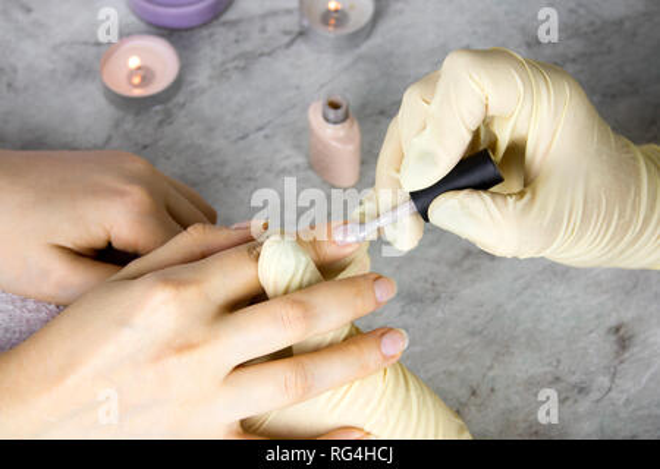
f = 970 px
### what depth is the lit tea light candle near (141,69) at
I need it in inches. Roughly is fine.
That's 20 inches.

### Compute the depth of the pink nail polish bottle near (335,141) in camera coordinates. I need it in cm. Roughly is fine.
Maybe 46 centimeters.

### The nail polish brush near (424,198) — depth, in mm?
It's 384 millimeters away.

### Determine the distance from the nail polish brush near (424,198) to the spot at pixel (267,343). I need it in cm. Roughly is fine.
approx 8 centimeters

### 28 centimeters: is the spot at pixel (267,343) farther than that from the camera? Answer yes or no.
Yes

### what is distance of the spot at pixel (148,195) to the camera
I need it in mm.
It's 424 millimeters away.

